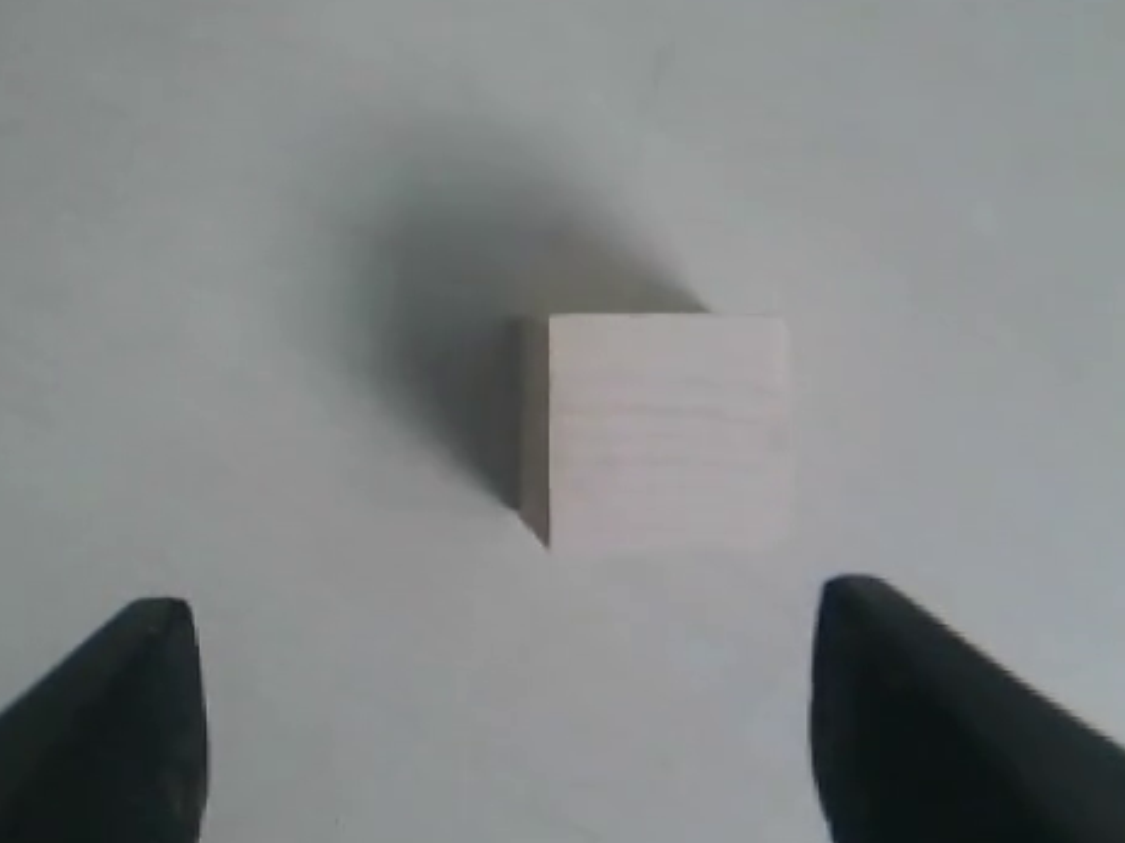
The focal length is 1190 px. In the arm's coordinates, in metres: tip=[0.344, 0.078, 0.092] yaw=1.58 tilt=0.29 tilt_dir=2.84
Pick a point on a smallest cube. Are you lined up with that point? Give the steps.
Smallest cube: pixel (654, 414)
Spot straight below the gripper: (433, 471)
Offset right in the picture ~ 0.032 m
Offset up in the picture ~ 0.017 m
Picture right, in the arm's axes = (cos(yaw), sin(yaw)) = (cos(1.58), sin(1.58)) = (-0.009, 1.000)
Picture up, in the arm's axes = (-sin(yaw), cos(yaw)) = (-1.000, -0.009)
Move = offset right * picture right + offset up * picture up = 0.032 * (-0.009, 1.000) + 0.017 * (-1.000, -0.009) = (-0.017, 0.032) m
New position = tip + move = (0.344, 0.078) + (-0.017, 0.032) = (0.327, 0.110) m
Length of the move = sqrt((-0.017)**2 + 0.032**2) = 0.036 m
Lined up (within 0.02 m)? 0.036 >= 0.02, so no
